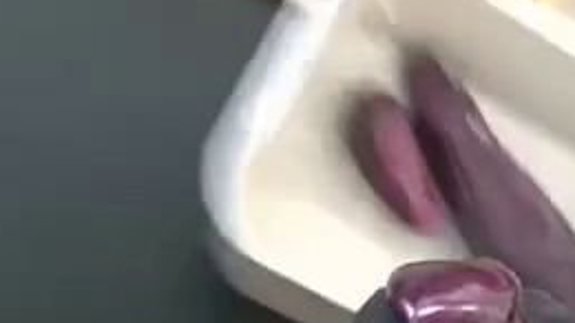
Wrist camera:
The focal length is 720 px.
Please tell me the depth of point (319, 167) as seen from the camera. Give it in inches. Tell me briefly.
From the lens, point (319, 167) is about 11.0 in away.
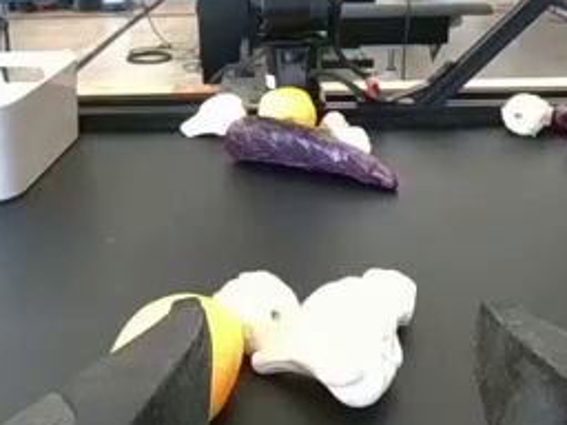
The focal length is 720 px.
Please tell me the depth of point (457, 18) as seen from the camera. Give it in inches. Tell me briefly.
From the lens, point (457, 18) is about 42.7 in away.
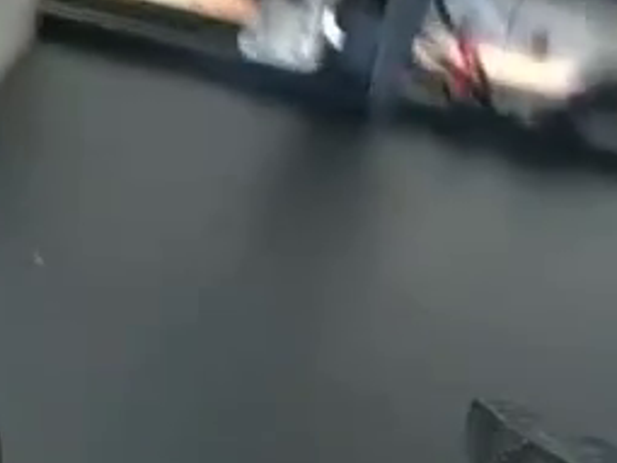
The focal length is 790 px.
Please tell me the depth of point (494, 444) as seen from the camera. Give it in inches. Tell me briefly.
From the lens, point (494, 444) is about 4.0 in away.
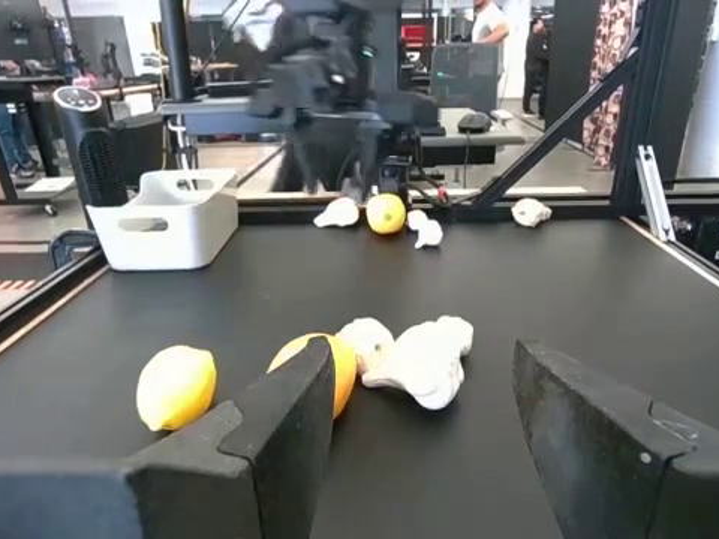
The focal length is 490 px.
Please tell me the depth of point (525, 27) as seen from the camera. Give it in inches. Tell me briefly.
From the lens, point (525, 27) is about 177.1 in away.
